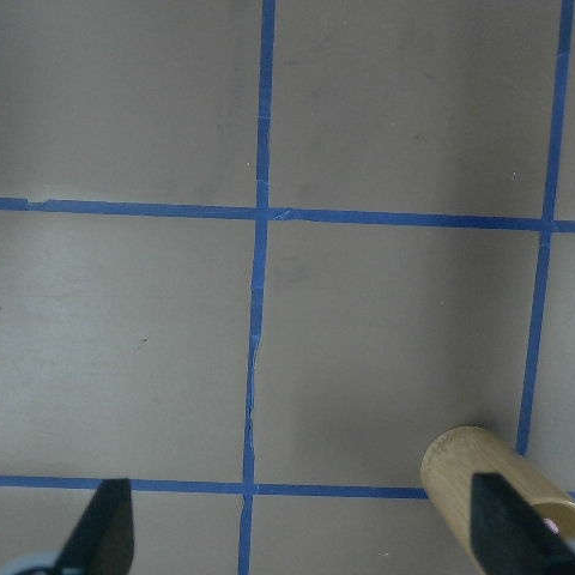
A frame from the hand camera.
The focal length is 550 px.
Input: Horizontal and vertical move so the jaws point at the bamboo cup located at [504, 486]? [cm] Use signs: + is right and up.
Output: [4.8, 1.3]
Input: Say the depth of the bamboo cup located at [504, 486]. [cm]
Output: 13.4
